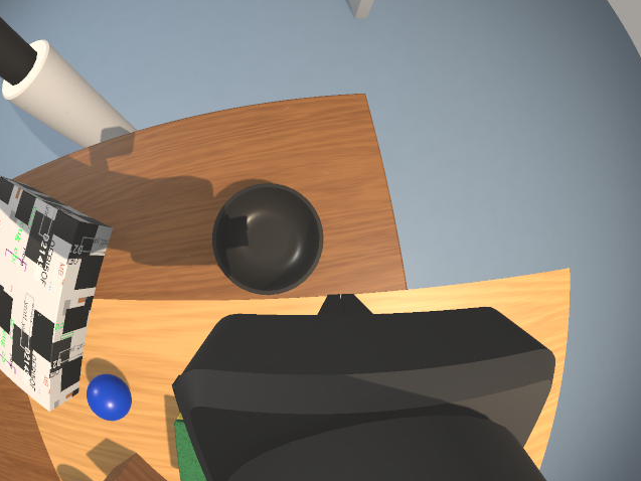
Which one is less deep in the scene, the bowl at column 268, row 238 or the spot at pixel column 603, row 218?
bowl at column 268, row 238
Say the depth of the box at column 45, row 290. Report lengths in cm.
16.0
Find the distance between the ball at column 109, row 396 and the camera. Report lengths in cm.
17.4
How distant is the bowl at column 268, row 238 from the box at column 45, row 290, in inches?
7.5
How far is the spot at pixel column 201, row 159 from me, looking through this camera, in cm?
23.3
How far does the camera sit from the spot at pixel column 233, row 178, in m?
0.236
